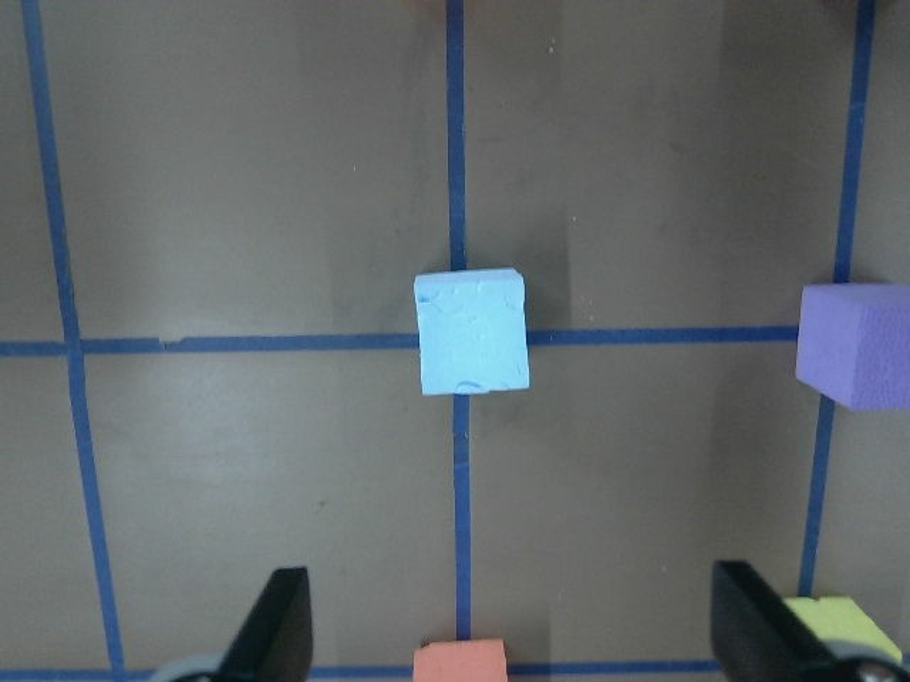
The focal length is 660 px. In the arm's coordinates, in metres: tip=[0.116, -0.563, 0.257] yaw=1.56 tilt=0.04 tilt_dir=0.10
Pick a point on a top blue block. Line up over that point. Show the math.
Top blue block: pixel (469, 309)
Spot straight below the gripper: (478, 391)
Offset right in the image ≈ -0.003 m
Offset up in the image ≈ 0.045 m
Image right, in the arm's axes = (cos(yaw), sin(yaw)) = (cos(1.56), sin(1.56)) = (0.011, 1.000)
Image up, in the arm's axes = (-sin(yaw), cos(yaw)) = (-1.000, 0.011)
Move = offset right × image right + offset up × image up = -0.003 × (0.011, 1.000) + 0.045 × (-1.000, 0.011) = (-0.045, -0.003) m
Goal = tip + move = (0.116, -0.563) + (-0.045, -0.003) = (0.071, -0.566) m
Distance to move = √((-0.045)² + (-0.003)²) = 0.045 m
Lined up before the move (within 0.02 m)? 0.045 ≥ 0.02, so no
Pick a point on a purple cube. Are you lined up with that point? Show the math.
Purple cube: pixel (855, 326)
Spot straight below the gripper: (478, 391)
Offset right in the image ≈ 0.204 m
Offset up in the image ≈ 0.030 m
Image right, in the arm's axes = (cos(yaw), sin(yaw)) = (cos(1.56), sin(1.56)) = (0.011, 1.000)
Image up, in the arm's axes = (-sin(yaw), cos(yaw)) = (-1.000, 0.011)
Move = offset right × image right + offset up × image up = 0.204 × (0.011, 1.000) + 0.030 × (-1.000, 0.011) = (-0.028, 0.204) m
Goal = tip + move = (0.116, -0.563) + (-0.028, 0.204) = (0.088, -0.359) m
Distance to move = √((-0.028)² + 0.204²) = 0.206 m
Lined up (within 0.02 m)? 0.206 ≥ 0.02, so no
